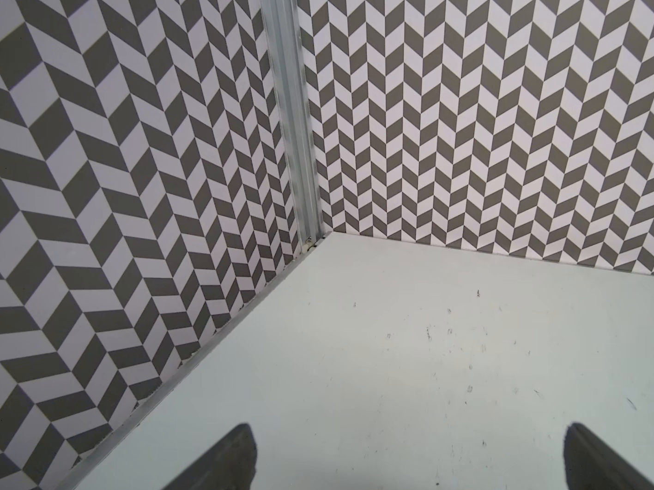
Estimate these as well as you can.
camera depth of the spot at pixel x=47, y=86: 26 cm
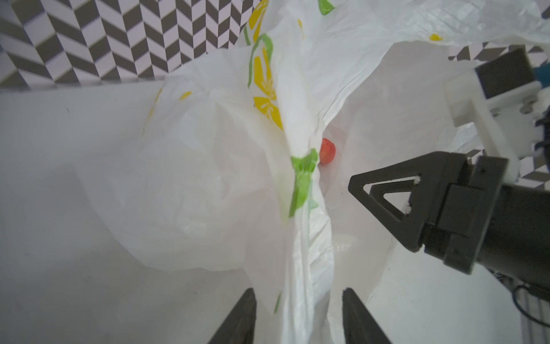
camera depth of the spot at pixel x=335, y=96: 12 cm
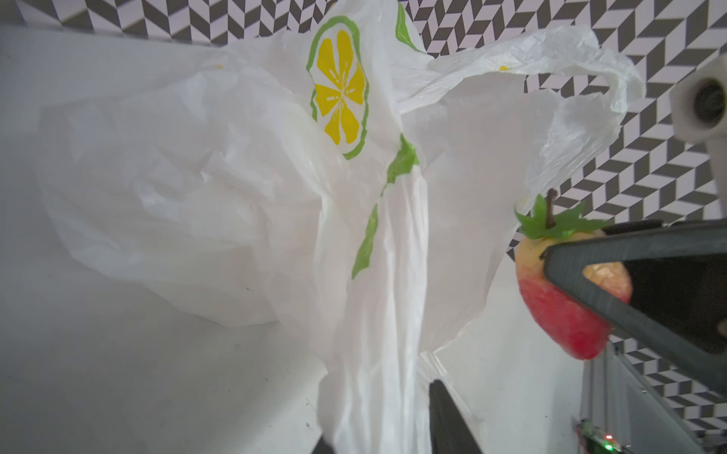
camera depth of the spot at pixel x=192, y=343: 18 cm
